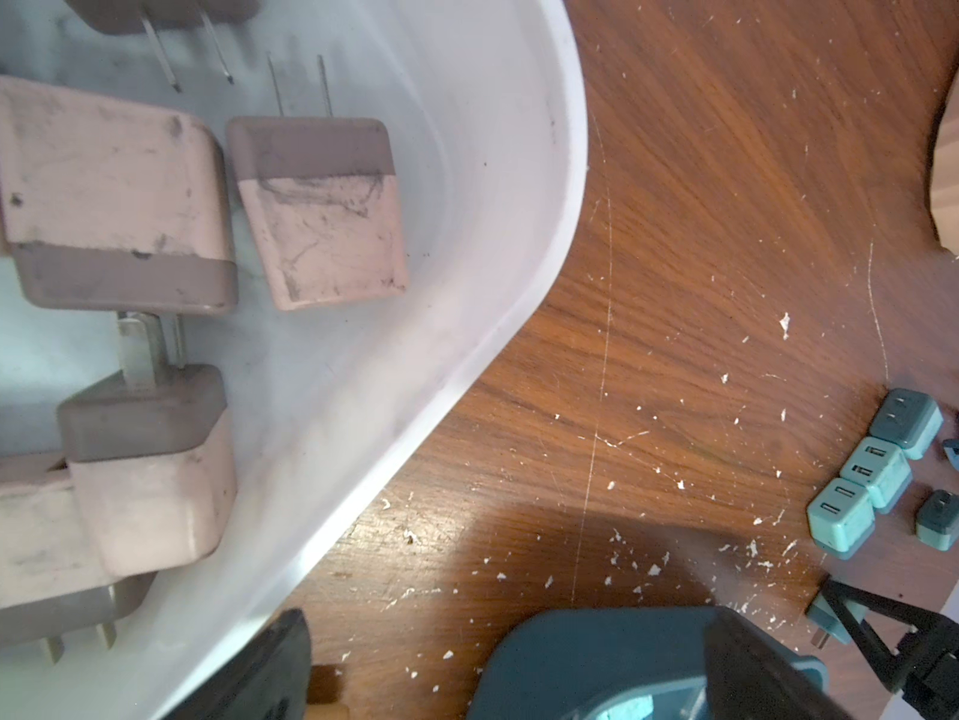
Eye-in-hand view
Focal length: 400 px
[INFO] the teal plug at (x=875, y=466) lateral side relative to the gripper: right
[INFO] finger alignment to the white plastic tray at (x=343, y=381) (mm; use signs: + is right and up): (-57, 22)
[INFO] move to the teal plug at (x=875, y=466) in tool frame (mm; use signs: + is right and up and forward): (288, -108, 186)
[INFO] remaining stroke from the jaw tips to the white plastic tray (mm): 66
